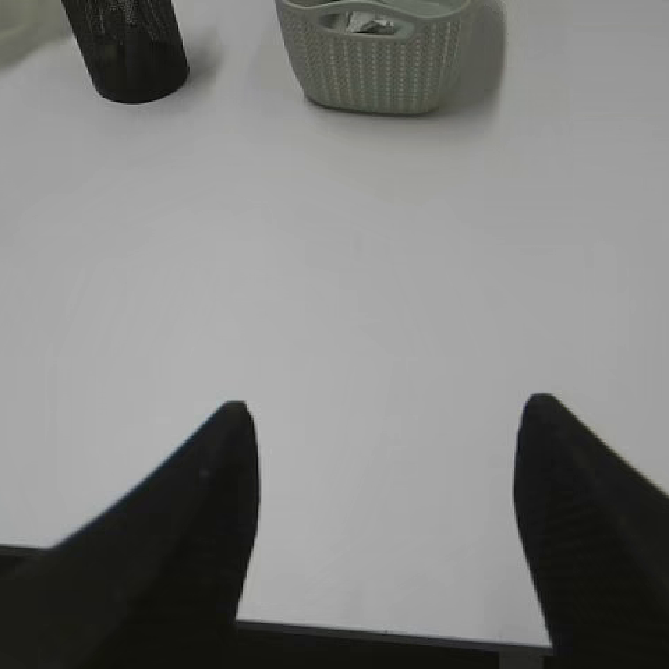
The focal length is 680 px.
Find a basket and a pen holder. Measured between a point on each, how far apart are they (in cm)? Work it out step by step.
Basket: at (402, 73), depth: about 49.5 cm
Pen holder: at (130, 38), depth: about 51.1 cm
Offset in the image plane: about 20.3 cm
Depth offset = 51.1 - 49.5 = 1.6 cm
Distance = sqrt(offset in the image plane^2 + depth offset^2) = sqrt(20.3^2 + 1.6^2) = 20.4 cm
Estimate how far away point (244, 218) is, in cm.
46.3
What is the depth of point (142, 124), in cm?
52.6
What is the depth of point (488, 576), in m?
0.32
